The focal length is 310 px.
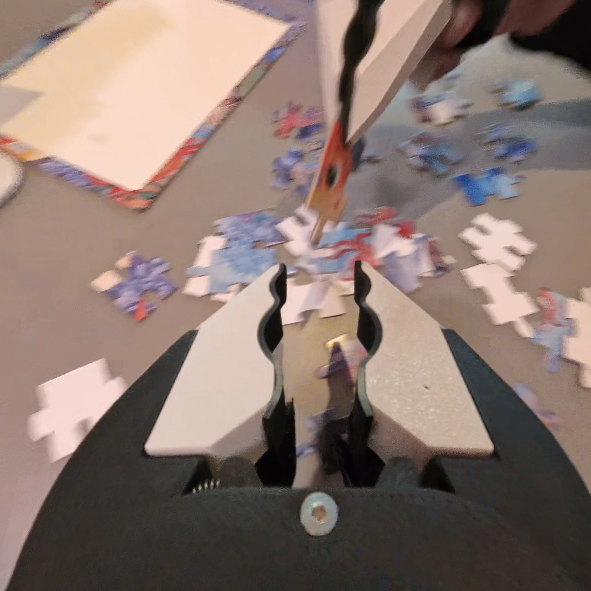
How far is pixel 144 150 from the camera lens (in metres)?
0.279

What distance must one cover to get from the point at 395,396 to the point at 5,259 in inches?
11.18

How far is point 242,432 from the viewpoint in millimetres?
67

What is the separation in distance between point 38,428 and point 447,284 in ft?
0.909

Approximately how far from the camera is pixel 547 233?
0.786 feet

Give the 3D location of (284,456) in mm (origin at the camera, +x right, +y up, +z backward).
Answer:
(-5, -94, -181)

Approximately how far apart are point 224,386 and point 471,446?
0.056 m

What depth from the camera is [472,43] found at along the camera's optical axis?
0.149 meters

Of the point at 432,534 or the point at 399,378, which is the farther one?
the point at 399,378

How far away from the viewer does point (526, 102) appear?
12.02 inches

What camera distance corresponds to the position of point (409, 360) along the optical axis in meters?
0.080

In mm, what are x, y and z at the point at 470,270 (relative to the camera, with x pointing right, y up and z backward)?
(136, 18, -227)

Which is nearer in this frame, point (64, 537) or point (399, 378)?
point (64, 537)

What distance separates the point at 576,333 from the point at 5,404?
37.2 centimetres

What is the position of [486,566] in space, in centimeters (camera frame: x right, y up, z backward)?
(2.7, -3.8, -4.1)

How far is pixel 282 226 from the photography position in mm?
244

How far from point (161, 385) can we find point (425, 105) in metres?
0.351

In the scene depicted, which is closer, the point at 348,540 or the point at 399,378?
the point at 348,540

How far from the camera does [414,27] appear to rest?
0.119 meters

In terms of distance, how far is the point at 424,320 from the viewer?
0.308 feet

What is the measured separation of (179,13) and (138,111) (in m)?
0.160
